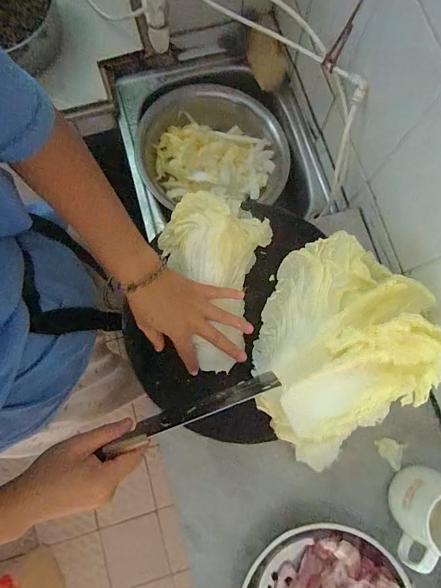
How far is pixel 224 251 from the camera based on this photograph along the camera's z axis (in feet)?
1.443

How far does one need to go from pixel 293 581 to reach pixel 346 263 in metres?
0.423

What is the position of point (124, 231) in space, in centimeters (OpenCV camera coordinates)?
(-10.3, -6.7, 37.3)

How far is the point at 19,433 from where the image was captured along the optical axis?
401 millimetres

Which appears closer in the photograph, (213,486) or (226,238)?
(226,238)

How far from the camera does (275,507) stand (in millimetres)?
470

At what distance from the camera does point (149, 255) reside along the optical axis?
1.255ft

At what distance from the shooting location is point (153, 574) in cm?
113.0

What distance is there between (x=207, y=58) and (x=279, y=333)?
585 millimetres

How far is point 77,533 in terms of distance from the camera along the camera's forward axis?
114.5 cm

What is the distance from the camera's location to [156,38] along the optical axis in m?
0.586

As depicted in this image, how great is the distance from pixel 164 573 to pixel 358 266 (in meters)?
1.213

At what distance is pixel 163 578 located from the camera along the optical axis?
112.4 cm

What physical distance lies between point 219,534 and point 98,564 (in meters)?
0.959

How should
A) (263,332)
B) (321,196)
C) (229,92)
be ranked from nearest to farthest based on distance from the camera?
(263,332) → (321,196) → (229,92)

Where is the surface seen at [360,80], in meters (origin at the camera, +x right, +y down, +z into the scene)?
(0.183, -0.278, 0.450)

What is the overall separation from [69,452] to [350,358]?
325mm

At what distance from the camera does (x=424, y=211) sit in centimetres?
43.2

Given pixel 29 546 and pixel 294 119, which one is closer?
pixel 294 119

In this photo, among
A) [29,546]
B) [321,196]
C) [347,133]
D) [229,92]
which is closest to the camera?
[347,133]

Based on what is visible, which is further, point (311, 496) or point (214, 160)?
point (214, 160)

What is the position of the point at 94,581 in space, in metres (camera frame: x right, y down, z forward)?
(-0.411, 0.938, 1.130)

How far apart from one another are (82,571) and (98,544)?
9.5 centimetres
